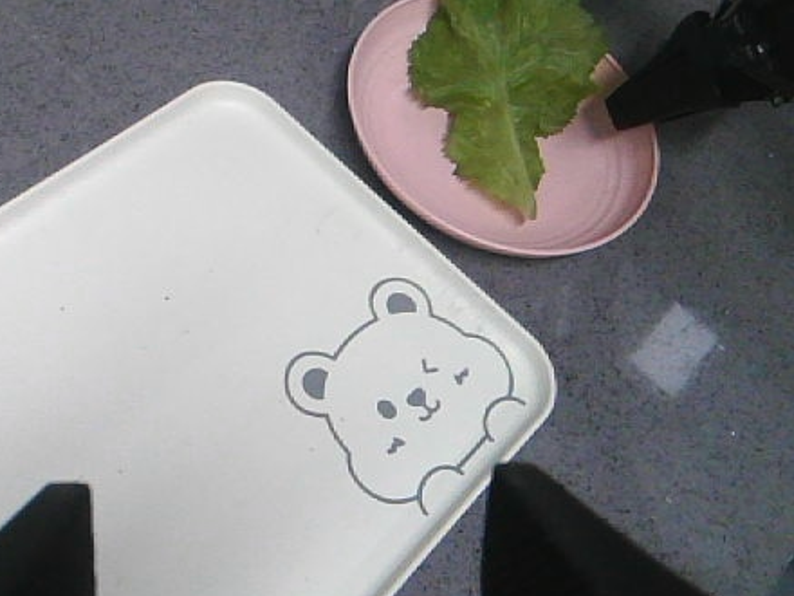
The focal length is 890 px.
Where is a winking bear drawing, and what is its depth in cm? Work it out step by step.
Position in the image: (410, 394)
Edge pixels: (346, 340), (471, 456)
Size in pixels = sqrt((471 - 346)**2 + (456 - 340)**2) = 171 px
Actual size ~ 8.7 cm
Depth = focal length * actual size / size in pixels = 890 * 8.7 / 171 = 45.3 cm
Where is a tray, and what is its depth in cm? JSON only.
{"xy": [199, 327], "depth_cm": 45.4}
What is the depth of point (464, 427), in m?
0.460
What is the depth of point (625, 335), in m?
0.514
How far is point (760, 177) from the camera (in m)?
0.600
